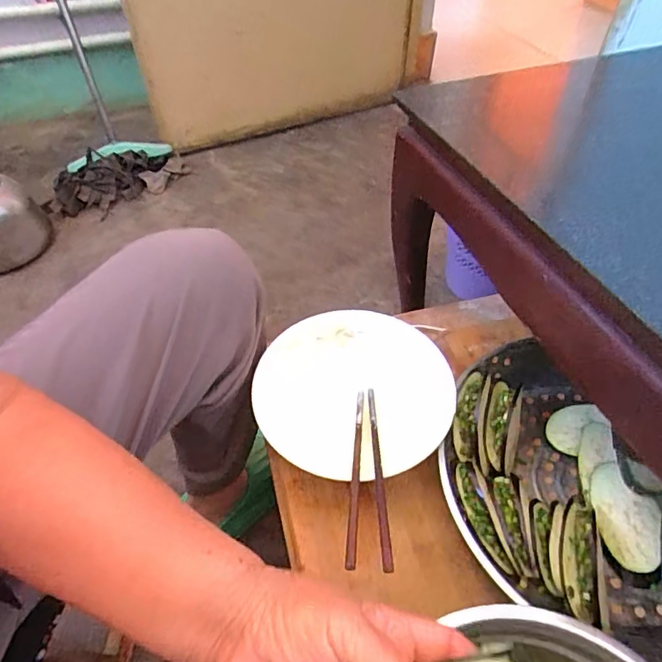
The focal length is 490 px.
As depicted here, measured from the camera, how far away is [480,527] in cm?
41.6

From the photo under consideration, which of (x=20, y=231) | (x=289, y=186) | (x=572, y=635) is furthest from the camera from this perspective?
(x=289, y=186)

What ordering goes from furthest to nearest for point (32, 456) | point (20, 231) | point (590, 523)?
point (20, 231) > point (590, 523) > point (32, 456)

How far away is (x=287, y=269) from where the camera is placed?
1.150 metres

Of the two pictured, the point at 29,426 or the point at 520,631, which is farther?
the point at 520,631

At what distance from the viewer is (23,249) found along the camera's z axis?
113.0 cm

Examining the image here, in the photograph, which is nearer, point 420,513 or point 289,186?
point 420,513

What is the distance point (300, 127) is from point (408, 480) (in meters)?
1.489

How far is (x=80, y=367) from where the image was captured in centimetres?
43.3

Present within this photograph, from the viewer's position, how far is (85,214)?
125.0cm

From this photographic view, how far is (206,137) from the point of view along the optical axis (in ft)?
5.123

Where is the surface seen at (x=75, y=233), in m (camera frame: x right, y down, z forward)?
(-0.642, -0.246, 1.222)

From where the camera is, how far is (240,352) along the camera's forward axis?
450mm

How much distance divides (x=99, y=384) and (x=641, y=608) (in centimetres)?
50.3

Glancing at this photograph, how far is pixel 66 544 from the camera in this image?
26.6cm

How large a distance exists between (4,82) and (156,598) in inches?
67.28

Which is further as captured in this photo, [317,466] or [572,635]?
[317,466]

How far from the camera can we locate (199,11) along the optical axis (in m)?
1.147

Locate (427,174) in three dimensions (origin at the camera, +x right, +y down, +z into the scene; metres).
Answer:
(0.111, -0.179, 0.556)

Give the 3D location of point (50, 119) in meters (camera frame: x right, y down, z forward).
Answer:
(-0.853, -0.641, 1.475)

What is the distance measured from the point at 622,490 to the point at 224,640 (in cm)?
37.5

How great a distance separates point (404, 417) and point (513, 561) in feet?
0.485

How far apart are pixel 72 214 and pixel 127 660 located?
3.440 ft
